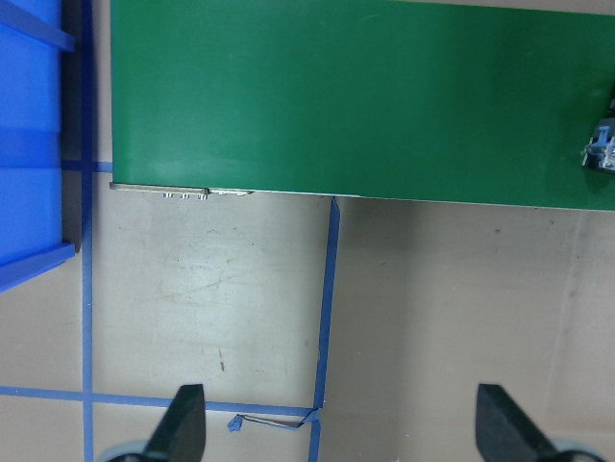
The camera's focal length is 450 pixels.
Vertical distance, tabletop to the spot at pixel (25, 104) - 62 millimetres
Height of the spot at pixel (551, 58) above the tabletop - 66 millimetres
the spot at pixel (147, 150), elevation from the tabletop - 71 millimetres
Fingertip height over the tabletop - 283 millimetres
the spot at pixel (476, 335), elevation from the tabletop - 0 millimetres
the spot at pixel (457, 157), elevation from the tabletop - 69 millimetres
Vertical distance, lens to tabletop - 431 millimetres
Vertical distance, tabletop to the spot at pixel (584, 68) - 65 millimetres
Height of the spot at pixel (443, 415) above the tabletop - 0 millimetres
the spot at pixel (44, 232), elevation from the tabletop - 37 millimetres
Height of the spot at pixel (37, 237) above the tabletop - 49 millimetres
